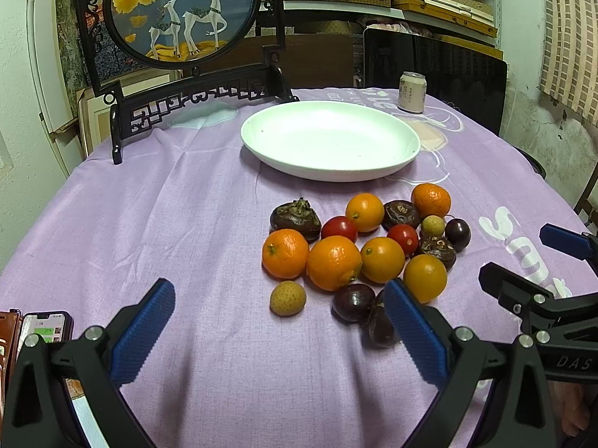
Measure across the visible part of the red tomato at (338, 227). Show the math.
True size ≈ 2.9 cm
Edges: (323, 226), (357, 229)
Apparent size = √((357 - 323)² + (229 - 226)²) = 34 px
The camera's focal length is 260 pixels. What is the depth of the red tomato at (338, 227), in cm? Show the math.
Depth = focal length × true size / apparent size = 260 × 2.9 / 34 = 22.2 cm
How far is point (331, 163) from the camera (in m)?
0.319
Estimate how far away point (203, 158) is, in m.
0.363
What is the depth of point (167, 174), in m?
0.336
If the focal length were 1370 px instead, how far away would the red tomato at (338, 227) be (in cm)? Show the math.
Depth = focal length × true size / apparent size = 1370 × 2.9 / 34 = 116.9 cm
